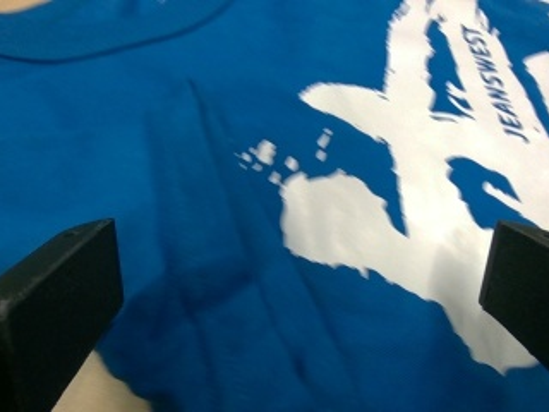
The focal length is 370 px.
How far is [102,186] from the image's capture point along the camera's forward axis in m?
0.118

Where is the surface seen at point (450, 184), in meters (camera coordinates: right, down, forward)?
(0.056, -0.007, 0.120)

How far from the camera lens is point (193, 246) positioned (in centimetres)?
10.7

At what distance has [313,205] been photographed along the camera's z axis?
11.7 cm

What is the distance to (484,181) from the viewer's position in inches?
4.74

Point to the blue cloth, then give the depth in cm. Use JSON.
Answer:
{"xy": [205, 213], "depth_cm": 11.2}

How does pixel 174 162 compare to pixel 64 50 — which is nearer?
pixel 174 162

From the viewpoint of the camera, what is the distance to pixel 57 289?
0.064m

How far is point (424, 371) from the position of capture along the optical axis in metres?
0.096

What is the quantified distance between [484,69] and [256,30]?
90mm

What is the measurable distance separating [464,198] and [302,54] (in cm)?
7.9

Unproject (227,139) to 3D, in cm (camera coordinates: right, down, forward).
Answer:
(-1.6, -2.2, 12.6)

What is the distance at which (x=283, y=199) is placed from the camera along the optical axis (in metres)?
0.118

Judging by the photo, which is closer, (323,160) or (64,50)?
(323,160)

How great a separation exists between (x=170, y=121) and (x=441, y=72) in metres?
0.102

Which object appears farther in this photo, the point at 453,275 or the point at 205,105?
the point at 205,105

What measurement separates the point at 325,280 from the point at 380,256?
1.8 centimetres

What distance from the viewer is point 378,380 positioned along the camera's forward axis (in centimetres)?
9.6
